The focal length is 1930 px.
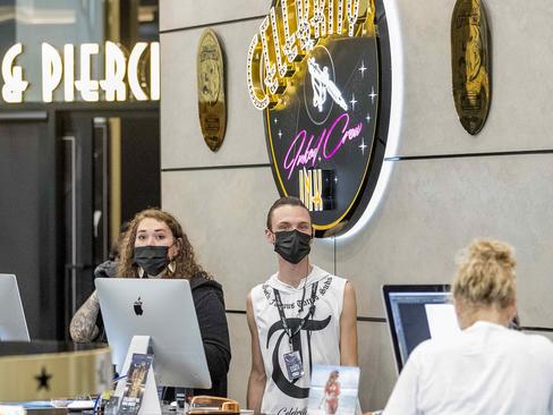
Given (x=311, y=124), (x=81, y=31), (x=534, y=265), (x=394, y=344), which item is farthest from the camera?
(x=81, y=31)

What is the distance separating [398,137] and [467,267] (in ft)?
12.9

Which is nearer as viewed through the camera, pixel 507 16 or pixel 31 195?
pixel 507 16

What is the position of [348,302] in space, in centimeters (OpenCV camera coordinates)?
(32, 42, 849)

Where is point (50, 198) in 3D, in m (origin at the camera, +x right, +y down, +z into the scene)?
(-1.77, -0.07, 15.16)

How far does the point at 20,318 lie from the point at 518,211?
2256 millimetres

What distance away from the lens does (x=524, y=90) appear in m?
8.31

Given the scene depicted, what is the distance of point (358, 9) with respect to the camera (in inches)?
376

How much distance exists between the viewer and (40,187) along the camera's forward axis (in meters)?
15.2

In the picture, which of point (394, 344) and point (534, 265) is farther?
point (534, 265)

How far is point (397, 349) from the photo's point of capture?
273 inches

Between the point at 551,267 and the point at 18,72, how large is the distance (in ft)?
25.4

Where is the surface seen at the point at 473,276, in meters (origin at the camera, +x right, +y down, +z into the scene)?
(0.54, 0.19, 5.29)

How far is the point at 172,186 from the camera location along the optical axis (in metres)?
11.5

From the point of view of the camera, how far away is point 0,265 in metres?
15.4

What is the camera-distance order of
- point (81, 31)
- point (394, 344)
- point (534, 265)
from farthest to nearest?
point (81, 31) > point (534, 265) > point (394, 344)

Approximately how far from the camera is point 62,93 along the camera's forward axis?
1499 cm

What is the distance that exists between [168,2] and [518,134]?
383 centimetres

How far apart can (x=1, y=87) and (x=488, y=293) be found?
10342 millimetres

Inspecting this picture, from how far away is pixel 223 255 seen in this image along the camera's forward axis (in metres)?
10.9

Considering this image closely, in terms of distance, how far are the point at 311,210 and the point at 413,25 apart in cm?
125

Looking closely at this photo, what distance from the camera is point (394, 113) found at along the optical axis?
30.4 feet

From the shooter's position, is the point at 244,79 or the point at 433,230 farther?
the point at 244,79
